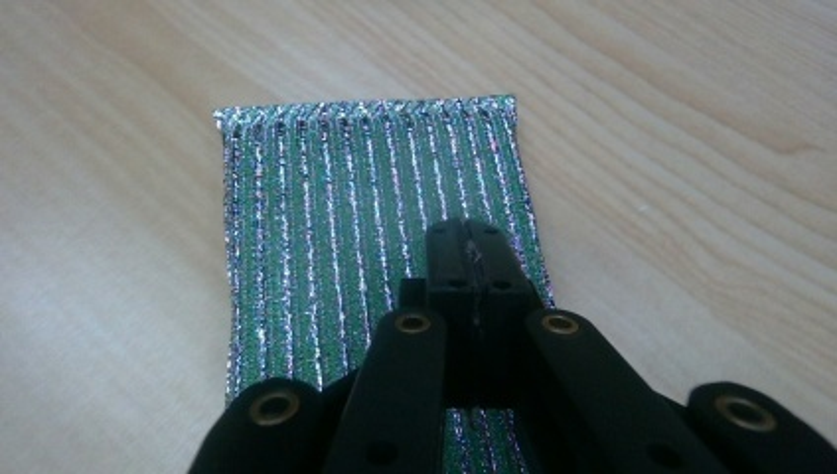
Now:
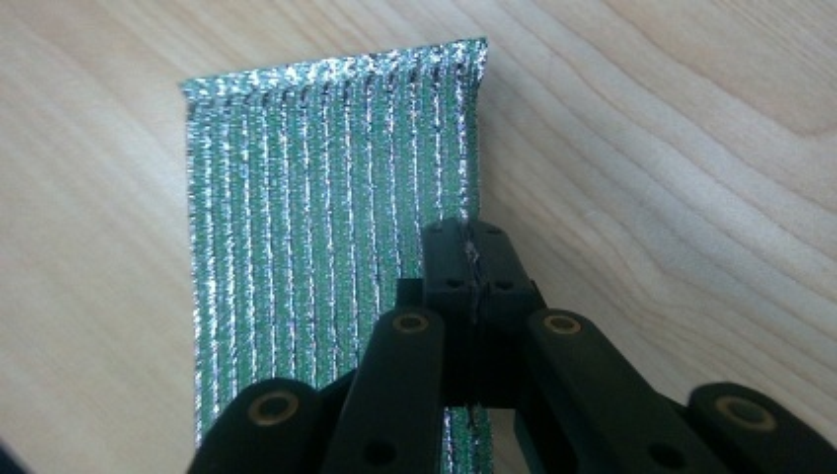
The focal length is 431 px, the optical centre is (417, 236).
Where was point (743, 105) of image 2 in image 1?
[733, 131]
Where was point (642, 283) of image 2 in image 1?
[701, 267]
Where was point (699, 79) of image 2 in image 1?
[697, 113]
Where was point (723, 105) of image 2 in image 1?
[720, 130]
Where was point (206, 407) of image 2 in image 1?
hidden
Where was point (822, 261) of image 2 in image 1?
[832, 245]
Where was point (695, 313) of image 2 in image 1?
[753, 292]
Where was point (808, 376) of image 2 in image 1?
out of view
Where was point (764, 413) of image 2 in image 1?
on the gripper
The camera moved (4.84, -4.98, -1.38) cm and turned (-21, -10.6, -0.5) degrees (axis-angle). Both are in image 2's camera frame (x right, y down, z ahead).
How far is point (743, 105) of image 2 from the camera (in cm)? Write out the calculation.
Same point in image 1: (733, 131)
Lens distortion: small
Corrected for the turn = (733, 131) rotated by (21, 10.6, 0.5) degrees = (969, -104)
Parallax in x = 969 - 743 = 226 px
Pixels from centre = 969 - 417 = 552 px
Depth = (focal length × move right - pixels from centre × move ahead) / parallax = (431 × 4.84 - 552 × (-1.38)) / 226 = (2086.04 - (-761.76)) / 226 = 2847.8 / 226 = 12.6 cm
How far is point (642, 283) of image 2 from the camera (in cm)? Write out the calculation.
Same point in image 1: (701, 267)
Lens distortion: small
Corrected for the turn = (701, 267) rotated by (21, 10.6, 0.5) degrees = (851, 100)
Parallax in x = 851 - 642 = 209 px
Pixels from centre = 851 - 417 = 434 px
Depth = (focal length × move right - pixels from centre × move ahead) / parallax = (431 × 4.84 - 434 × (-1.38)) / 209 = (2086.04 - (-598.92)) / 209 = 2684.96 / 209 = 12.8 cm
